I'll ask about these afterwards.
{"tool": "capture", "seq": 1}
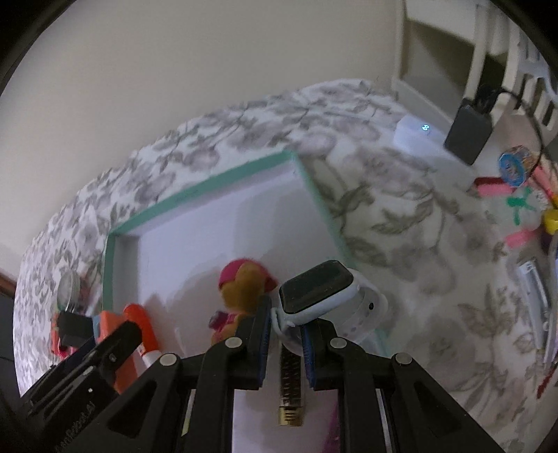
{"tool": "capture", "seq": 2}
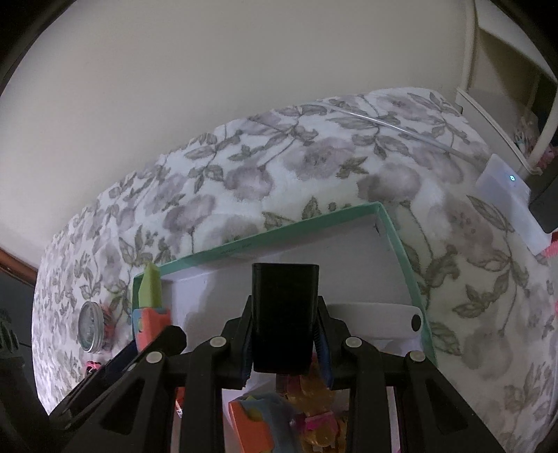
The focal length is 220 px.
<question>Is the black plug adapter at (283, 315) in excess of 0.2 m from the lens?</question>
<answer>No.</answer>
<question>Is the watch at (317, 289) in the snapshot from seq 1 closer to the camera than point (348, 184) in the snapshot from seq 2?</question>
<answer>Yes.</answer>
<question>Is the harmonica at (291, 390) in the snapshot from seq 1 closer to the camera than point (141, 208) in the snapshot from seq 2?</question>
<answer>Yes.</answer>
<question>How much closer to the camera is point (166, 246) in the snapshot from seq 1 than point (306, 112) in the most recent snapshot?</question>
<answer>0.047 m.</answer>
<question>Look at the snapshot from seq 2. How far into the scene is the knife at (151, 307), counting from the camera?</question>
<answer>0.125 m.</answer>
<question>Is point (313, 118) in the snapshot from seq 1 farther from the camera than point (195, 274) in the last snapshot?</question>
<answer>Yes.</answer>
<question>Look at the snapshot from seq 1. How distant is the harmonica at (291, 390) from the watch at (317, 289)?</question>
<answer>0.074 m.</answer>
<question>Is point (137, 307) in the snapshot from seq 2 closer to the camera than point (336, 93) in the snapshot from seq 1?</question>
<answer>Yes.</answer>
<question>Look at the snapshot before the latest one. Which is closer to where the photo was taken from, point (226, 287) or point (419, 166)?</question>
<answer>Point (226, 287).</answer>
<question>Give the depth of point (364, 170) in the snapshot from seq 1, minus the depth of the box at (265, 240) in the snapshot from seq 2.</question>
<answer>0.045 m.</answer>
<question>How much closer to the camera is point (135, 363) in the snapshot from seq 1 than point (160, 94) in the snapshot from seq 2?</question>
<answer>0.074 m.</answer>
